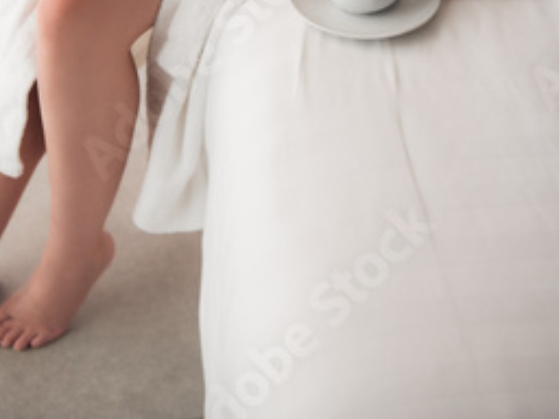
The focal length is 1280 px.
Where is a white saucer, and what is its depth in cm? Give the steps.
Pixel: (372, 22)
Edge pixels: (298, 12), (439, 1)
Apparent size = sqrt((439 - 298)^2 + (12 - 1)^2) = 141 px
Actual size: about 14.2 cm
Depth = focal length * actual size / apparent size = 1280 * 14.2 / 141 = 128.9 cm
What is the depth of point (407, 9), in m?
1.27
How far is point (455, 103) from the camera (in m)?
1.18
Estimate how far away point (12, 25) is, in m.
1.37
